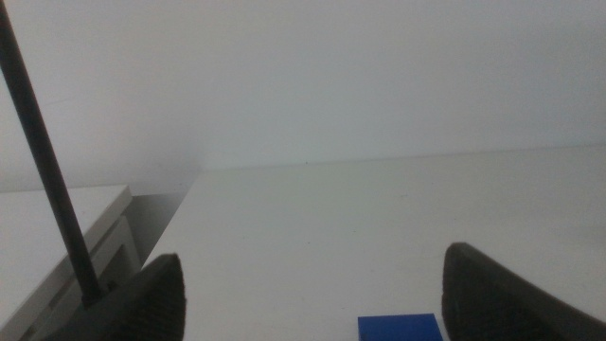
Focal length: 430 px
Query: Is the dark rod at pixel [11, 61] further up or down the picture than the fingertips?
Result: up
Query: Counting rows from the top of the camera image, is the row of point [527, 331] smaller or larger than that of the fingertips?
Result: larger
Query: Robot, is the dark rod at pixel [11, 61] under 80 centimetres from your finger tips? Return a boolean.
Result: true
